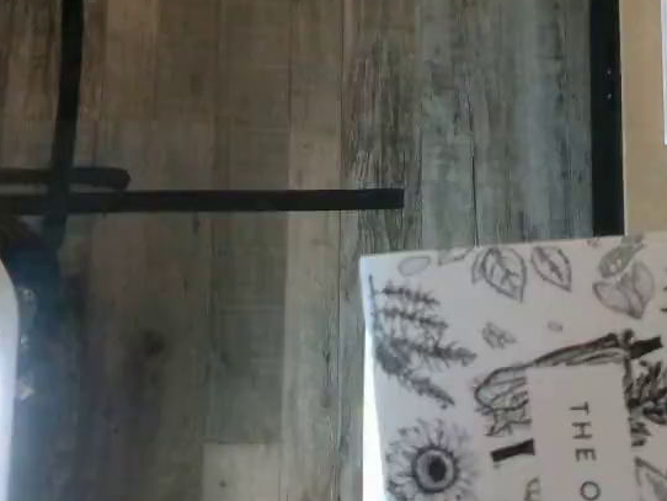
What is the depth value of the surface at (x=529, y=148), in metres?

0.663 metres.

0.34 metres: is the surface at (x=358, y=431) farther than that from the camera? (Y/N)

Y.

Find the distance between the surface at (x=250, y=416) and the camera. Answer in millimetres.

627 millimetres.

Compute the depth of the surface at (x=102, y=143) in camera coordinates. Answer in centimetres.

66.3 centimetres.

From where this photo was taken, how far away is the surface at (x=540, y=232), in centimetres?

65.3 centimetres.

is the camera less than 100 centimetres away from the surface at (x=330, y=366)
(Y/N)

Y.

